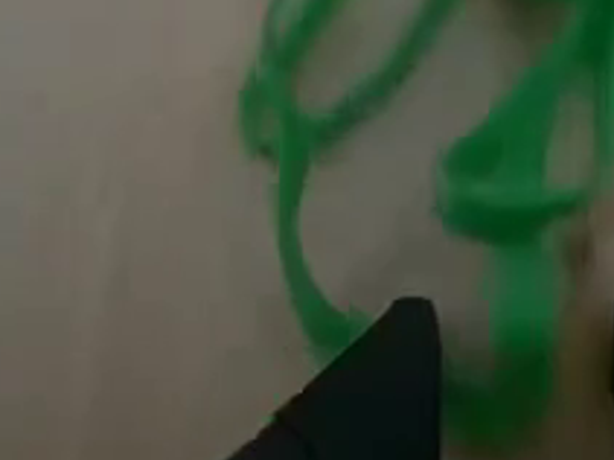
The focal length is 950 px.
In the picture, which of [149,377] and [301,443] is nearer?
[301,443]

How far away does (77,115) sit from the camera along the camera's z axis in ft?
0.404

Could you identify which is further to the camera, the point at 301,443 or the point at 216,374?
the point at 216,374

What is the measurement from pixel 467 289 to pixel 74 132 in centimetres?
5.3

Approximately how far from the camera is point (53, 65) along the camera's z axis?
0.409 feet

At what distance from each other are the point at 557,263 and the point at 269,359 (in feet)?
0.119

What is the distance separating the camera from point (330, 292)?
11.5 centimetres

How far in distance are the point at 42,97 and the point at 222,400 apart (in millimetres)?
44

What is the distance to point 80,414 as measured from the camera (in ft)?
0.386

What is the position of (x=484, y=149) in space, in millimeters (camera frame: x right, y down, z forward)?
(22, -10, 114)

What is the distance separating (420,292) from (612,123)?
3.2 centimetres

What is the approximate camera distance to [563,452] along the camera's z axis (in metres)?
0.108

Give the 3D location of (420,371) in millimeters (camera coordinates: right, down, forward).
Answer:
(11, 13, 88)

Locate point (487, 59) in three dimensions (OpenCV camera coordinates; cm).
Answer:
(2.3, -2.1, 11.6)

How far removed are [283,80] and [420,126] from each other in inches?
0.72

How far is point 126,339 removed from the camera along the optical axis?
118 mm

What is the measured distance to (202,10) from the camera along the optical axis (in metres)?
0.123

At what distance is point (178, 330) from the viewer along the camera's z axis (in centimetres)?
11.7

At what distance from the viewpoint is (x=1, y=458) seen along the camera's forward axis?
11.8cm
